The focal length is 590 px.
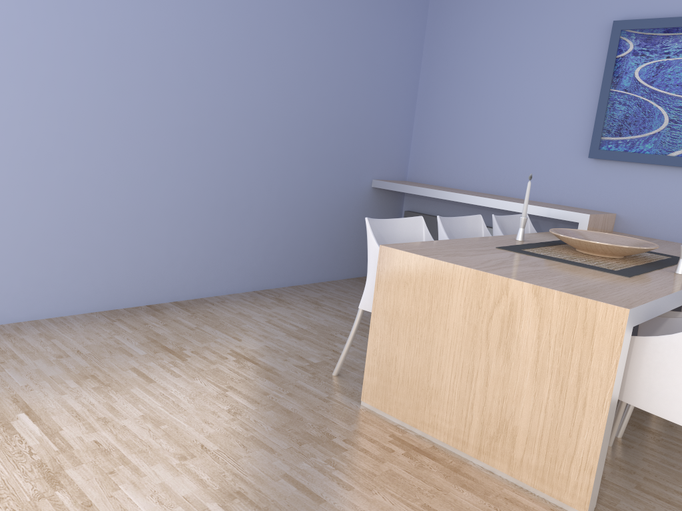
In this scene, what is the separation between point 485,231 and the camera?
11.3ft

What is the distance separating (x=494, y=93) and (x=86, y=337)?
11.2ft

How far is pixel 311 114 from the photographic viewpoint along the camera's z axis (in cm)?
430

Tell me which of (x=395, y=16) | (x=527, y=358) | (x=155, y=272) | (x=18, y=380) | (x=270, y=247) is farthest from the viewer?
(x=395, y=16)

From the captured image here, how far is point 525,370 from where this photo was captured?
6.69ft

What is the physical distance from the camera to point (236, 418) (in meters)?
2.35

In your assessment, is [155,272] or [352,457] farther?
[155,272]

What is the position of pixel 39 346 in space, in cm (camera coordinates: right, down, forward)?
(-146, 44, 285)

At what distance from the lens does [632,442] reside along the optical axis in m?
2.52

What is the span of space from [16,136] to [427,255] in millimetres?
2138

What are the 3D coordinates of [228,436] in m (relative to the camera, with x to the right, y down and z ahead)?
(-0.42, 0.68, 2.21)

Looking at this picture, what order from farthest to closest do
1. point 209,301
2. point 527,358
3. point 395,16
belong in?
point 395,16 > point 209,301 > point 527,358

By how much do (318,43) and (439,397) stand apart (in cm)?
286

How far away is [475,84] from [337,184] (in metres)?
1.38

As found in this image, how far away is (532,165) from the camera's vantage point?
4435mm

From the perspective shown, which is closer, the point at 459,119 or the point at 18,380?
the point at 18,380

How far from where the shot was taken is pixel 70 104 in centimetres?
310

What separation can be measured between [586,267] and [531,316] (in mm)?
592

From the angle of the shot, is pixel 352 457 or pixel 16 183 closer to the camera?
pixel 352 457

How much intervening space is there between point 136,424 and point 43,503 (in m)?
0.52

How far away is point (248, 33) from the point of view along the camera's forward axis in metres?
3.78

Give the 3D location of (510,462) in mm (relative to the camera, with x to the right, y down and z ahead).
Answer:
(603, 739, 2103)

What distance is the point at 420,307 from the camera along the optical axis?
2.33m
